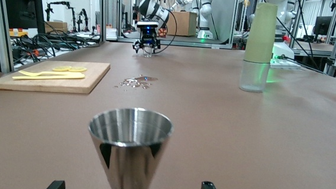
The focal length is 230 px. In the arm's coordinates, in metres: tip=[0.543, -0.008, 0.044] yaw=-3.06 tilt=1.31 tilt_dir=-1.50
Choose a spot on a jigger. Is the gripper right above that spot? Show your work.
Jigger: pixel (129, 162)
Where the gripper would land: (134, 185)
Error right in the picture ≈ -0.001 m
Error up in the picture ≈ -0.036 m (as if seen from straight overhead; perspective puts the point's pixel above the landing spot)
Picture right, in the arm's axes = (cos(yaw), sin(yaw)) = (cos(-3.06), sin(-3.06)) = (-0.997, -0.082)
Picture up, in the arm's axes = (-sin(yaw), cos(yaw)) = (0.082, -0.997)
Move = error right * picture right + error up * picture up = -0.001 * (-0.997, -0.082) + (-0.036) * (0.082, -0.997) = (-0.002, 0.036) m
New position = tip + move = (0.543, -0.008) + (-0.002, 0.036) = (0.541, 0.028) m
Length of the move = sqrt((-0.002)^2 + 0.036^2) = 0.036 m
Lined up (within 0.02 m)? 0.036 >= 0.02, so no
